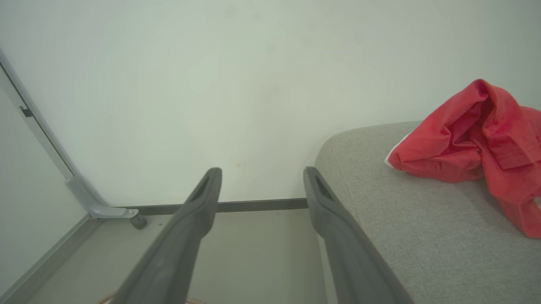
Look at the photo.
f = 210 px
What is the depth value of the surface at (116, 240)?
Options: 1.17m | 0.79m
0.79m
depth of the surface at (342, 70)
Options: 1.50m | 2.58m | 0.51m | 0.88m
0.51m
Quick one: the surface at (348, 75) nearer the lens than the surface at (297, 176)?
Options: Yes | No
Yes
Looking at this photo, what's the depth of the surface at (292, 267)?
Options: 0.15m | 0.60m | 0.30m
0.60m
